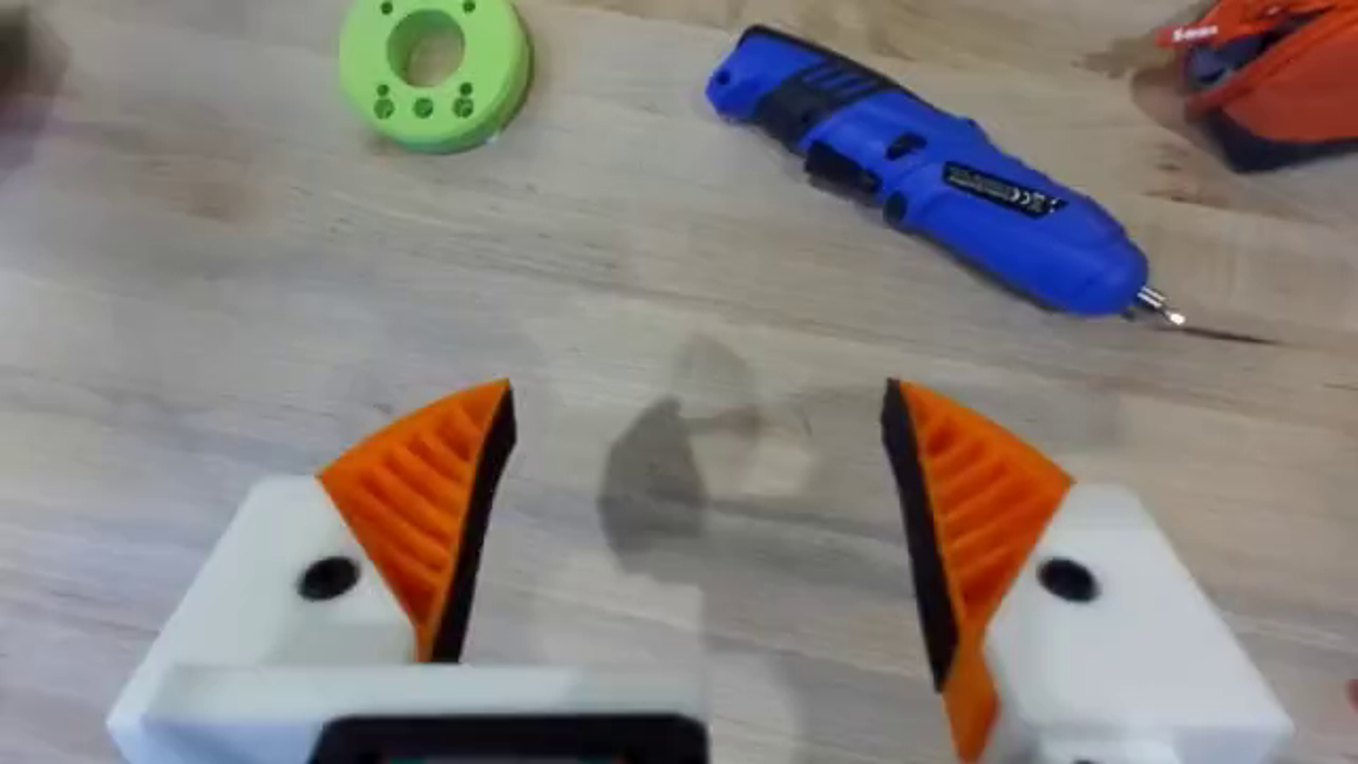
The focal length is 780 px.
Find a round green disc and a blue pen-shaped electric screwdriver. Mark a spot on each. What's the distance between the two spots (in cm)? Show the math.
Round green disc: at (446, 115), depth ≈ 36.0 cm
Blue pen-shaped electric screwdriver: at (913, 158), depth ≈ 32.4 cm
Offset in the image plane ≈ 20.8 cm
Depth offset = 36.0 - 32.4 = 3.6 cm
Total distance = √(offset in the image plane² + depth offset²) = √(20.8² + 3.6²) = 21.1 cm
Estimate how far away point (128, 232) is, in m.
0.390
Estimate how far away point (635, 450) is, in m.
0.367
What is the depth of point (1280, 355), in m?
0.349
